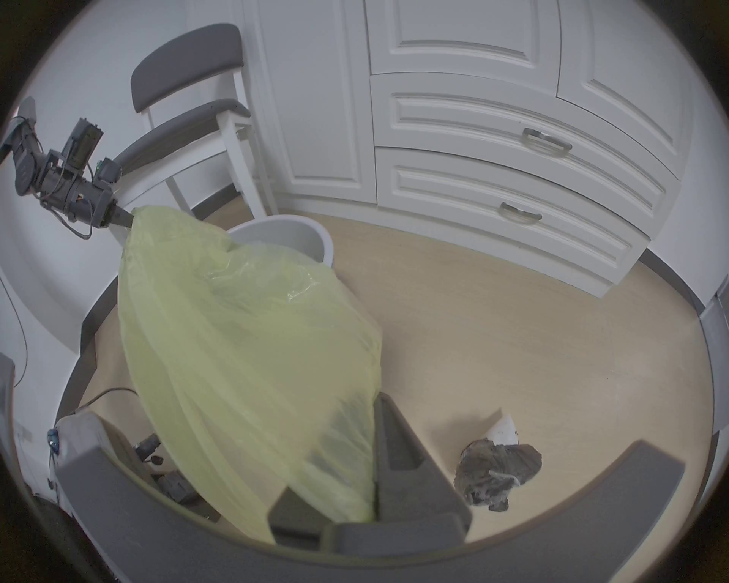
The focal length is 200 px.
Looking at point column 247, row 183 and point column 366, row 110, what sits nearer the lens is point column 247, row 183.
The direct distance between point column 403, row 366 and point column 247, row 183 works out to 47.0 cm.
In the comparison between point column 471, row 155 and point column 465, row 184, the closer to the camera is point column 471, row 155.
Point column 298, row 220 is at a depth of 26.0 cm.
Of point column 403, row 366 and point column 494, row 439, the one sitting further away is point column 403, row 366.
